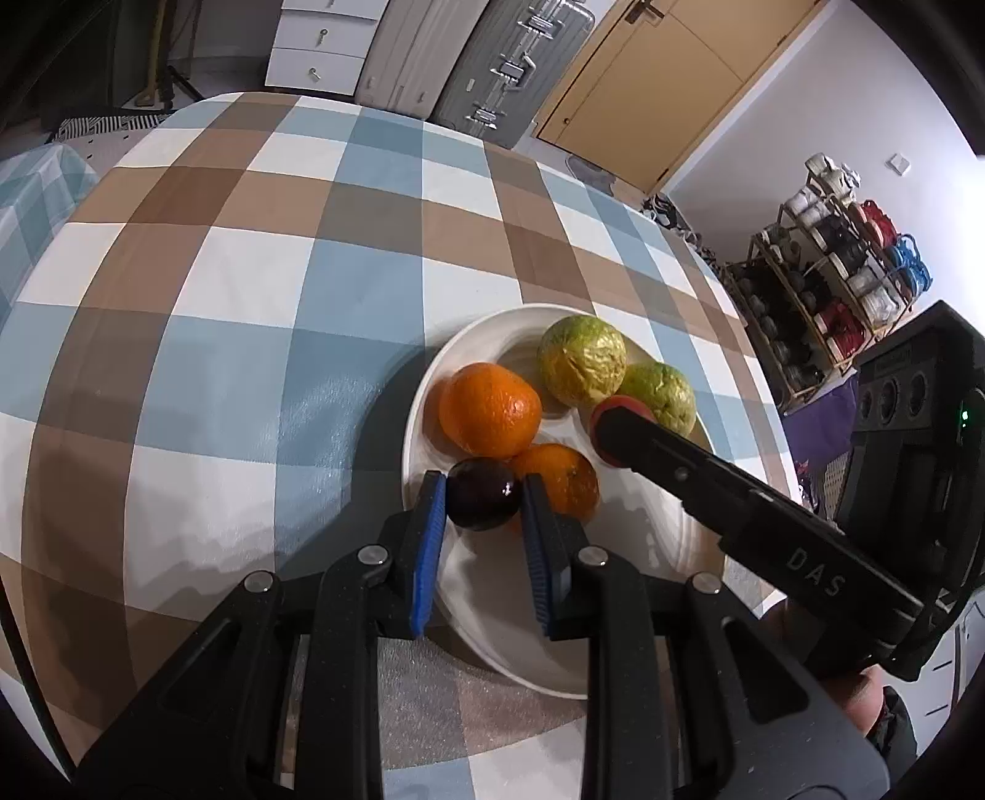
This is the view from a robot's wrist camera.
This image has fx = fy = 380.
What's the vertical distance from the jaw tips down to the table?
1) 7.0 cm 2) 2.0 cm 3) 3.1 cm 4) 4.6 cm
3
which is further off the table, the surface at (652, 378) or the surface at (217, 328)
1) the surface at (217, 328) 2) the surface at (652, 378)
2
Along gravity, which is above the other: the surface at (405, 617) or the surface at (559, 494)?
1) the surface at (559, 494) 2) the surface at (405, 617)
2
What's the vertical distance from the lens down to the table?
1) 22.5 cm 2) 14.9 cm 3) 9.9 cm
2
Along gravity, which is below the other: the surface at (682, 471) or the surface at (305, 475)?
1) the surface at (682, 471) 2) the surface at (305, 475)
2
